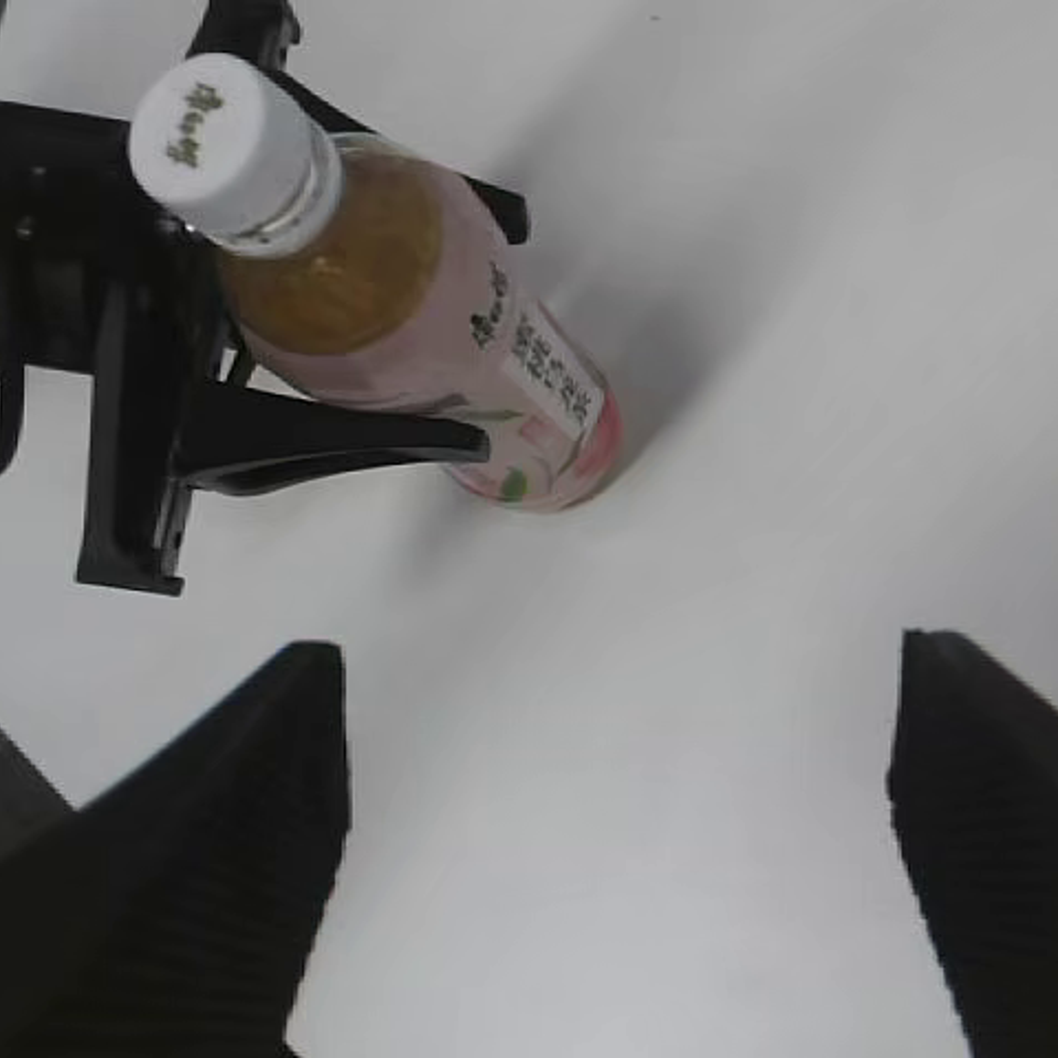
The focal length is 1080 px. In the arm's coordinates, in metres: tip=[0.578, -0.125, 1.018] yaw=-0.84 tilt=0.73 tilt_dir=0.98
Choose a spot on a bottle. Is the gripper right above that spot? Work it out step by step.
Bottle: pixel (419, 331)
Going straight down, the gripper lands at: (773, 762)
Error right in the picture ≈ -0.057 m
Error up in the picture ≈ 0.083 m
Picture right, in the arm's axes = (cos(yaw), sin(yaw)) = (cos(-0.84), sin(-0.84)) = (0.667, -0.745)
Picture up, in the arm's axes = (-sin(yaw), cos(yaw)) = (0.745, 0.667)
Move = error right × picture right + error up × picture up = -0.057 × (0.667, -0.745) + 0.083 × (0.745, 0.667) = (0.024, 0.098) m
Goal = tip + move = (0.578, -0.125) + (0.024, 0.098) = (0.602, -0.027) m
Length of the move = √(0.024² + 0.098²) = 0.101 m
Lined up (within 0.02 m)? 0.101 ≥ 0.02, so no
